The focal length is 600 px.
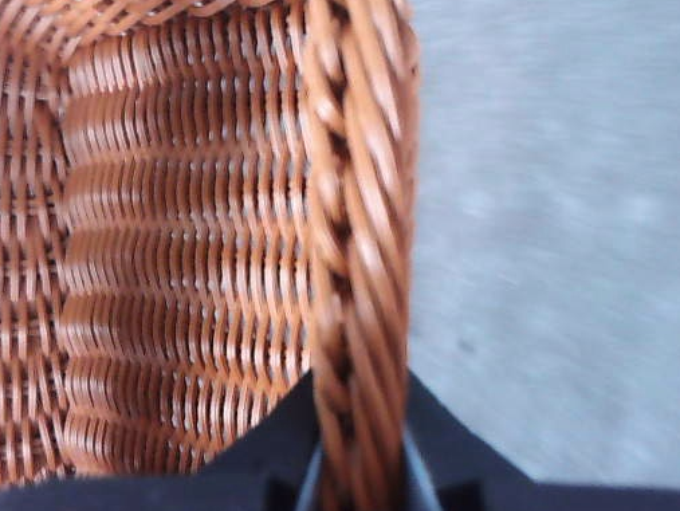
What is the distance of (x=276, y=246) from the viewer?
0.187 m

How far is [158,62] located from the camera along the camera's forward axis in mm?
215

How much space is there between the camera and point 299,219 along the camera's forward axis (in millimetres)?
180

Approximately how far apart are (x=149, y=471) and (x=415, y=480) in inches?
6.23

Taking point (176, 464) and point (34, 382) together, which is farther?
point (34, 382)

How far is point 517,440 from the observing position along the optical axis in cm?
23.4

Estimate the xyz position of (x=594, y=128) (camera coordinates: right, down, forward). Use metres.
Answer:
(0.098, -0.049, 0.230)

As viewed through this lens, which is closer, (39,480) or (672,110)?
(672,110)

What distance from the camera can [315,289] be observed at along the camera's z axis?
0.094 metres

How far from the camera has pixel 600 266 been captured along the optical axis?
0.225 metres

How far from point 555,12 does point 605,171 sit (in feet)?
0.226

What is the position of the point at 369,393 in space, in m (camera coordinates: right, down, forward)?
(0.004, 0.021, 0.091)

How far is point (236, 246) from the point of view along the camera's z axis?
0.196m

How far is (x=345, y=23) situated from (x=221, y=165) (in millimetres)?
114

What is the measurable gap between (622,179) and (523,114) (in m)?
0.047

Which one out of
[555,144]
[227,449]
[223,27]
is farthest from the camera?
[555,144]

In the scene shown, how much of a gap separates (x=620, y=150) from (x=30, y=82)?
0.745ft

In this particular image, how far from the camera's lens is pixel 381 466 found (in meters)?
0.092

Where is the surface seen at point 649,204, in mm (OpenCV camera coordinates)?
(114, -19, 218)

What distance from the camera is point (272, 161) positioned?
7.45 inches

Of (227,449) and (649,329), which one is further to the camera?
(649,329)

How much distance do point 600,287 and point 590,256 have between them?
0.040ft

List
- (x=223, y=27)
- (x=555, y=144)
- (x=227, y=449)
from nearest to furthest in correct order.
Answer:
(x=227, y=449), (x=223, y=27), (x=555, y=144)
